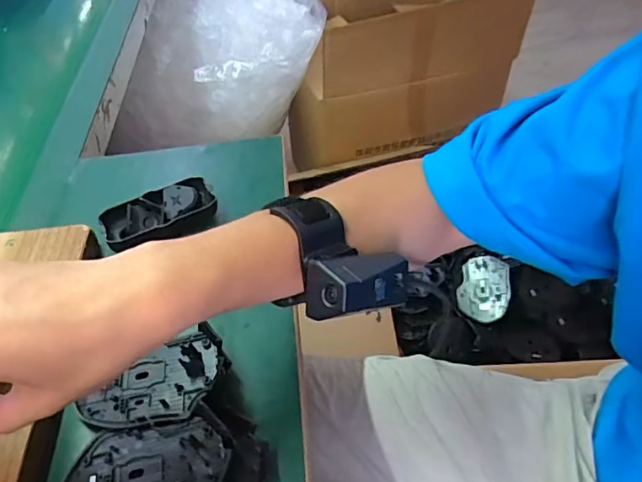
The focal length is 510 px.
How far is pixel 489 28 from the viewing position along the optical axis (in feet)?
4.558

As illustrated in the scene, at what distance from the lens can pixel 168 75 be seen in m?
1.181

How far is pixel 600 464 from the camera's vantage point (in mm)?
459

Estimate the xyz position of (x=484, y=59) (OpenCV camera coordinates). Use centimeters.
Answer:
(40.9, -46.9, 144.3)

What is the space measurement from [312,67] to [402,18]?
223mm

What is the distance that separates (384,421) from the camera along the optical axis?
0.485 m

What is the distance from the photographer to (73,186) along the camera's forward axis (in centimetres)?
51.6

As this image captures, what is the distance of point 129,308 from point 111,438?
141mm

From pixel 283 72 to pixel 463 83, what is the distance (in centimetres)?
52.9

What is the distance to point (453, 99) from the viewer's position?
4.927 feet

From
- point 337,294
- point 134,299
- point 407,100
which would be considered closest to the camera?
point 134,299

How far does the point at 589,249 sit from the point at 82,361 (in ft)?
1.070

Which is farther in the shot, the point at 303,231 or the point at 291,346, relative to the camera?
the point at 291,346

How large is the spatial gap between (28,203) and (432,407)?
18.36 inches

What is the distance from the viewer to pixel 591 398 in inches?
20.77

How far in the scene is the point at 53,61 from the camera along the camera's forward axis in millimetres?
1133

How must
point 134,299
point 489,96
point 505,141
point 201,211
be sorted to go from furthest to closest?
point 489,96
point 201,211
point 505,141
point 134,299

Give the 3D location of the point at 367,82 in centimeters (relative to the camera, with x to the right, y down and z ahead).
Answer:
(10.4, -39.3, 132.3)

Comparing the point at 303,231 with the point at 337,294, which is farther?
the point at 303,231

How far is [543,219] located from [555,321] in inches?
23.37

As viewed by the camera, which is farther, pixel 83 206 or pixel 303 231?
pixel 83 206

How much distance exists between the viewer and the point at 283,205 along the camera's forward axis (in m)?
0.315

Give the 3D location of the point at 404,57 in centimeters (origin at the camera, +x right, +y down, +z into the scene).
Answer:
(19.0, -44.4, 131.4)
